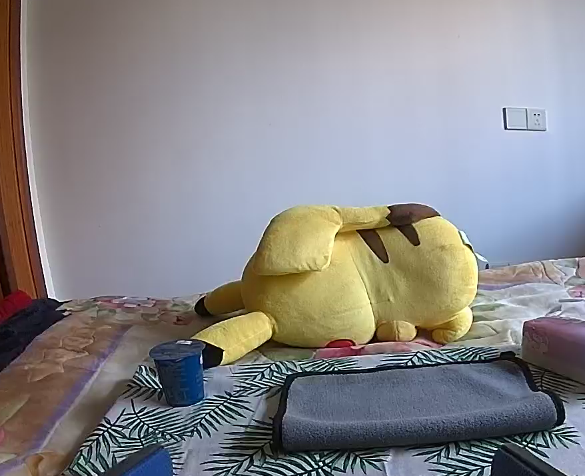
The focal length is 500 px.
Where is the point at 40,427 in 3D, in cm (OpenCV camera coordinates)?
(-31.1, 21.2, 51.2)

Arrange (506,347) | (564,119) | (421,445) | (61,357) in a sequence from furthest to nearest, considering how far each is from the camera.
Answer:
(564,119) → (61,357) → (506,347) → (421,445)

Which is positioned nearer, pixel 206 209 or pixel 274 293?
pixel 274 293

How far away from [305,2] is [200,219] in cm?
87.0

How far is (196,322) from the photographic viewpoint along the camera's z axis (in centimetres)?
89.8

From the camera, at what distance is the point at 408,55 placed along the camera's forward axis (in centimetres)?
163.8

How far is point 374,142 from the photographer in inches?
66.69

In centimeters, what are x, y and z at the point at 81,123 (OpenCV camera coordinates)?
(-80.2, -46.6, 175.2)

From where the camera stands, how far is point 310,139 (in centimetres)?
170.8

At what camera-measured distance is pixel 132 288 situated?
183.7 cm

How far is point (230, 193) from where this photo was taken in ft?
5.77

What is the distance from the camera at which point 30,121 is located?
1.76 metres

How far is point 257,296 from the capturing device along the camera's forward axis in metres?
0.74

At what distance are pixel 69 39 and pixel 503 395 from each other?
1.91 metres

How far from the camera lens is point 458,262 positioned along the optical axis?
2.397ft

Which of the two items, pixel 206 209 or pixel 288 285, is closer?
pixel 288 285

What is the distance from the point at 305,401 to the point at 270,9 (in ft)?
4.99

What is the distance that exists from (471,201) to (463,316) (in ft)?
3.43

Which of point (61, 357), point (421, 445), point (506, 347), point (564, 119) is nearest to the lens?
point (421, 445)

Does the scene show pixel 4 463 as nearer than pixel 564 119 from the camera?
Yes

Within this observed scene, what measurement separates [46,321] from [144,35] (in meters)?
1.25

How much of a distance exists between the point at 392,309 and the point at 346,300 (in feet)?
0.25

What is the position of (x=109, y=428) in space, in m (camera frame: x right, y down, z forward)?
(-0.205, 0.199, 0.489)
